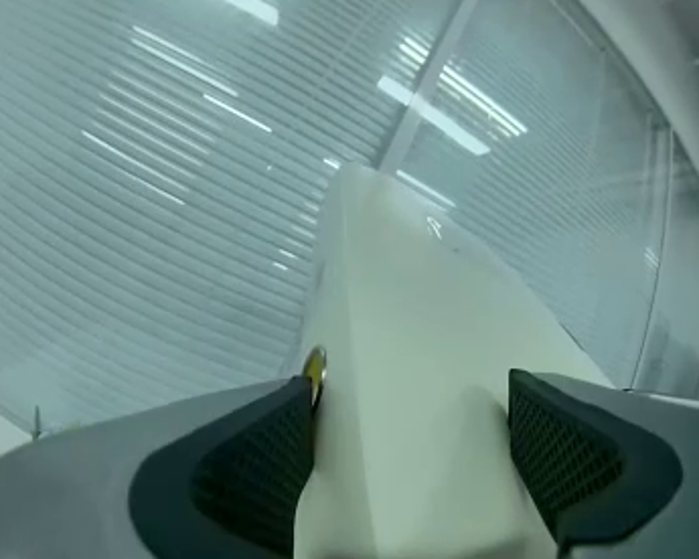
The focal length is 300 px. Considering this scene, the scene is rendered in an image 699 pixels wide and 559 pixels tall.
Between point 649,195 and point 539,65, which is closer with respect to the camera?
point 539,65

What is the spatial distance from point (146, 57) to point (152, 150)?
0.162m

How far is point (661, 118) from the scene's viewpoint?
0.766 m

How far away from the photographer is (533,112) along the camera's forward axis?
0.592 meters

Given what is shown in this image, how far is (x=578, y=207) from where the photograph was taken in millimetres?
655

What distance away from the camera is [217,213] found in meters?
0.447

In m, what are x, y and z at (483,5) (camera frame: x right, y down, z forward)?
(0.316, -0.682, 0.526)

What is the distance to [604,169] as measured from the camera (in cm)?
68.1

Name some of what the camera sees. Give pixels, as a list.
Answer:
- folder (416, 418)

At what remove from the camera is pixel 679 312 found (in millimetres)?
904

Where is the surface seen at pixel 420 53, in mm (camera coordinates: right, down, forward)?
(131, -449, 494)

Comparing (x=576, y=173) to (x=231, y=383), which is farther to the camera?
(x=576, y=173)

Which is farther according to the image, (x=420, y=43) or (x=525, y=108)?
(x=525, y=108)

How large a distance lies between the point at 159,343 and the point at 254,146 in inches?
13.14

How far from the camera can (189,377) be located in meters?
0.461

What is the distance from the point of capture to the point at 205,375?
0.468 m

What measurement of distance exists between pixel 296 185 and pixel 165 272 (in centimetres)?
24.0

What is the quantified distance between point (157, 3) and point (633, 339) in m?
1.521
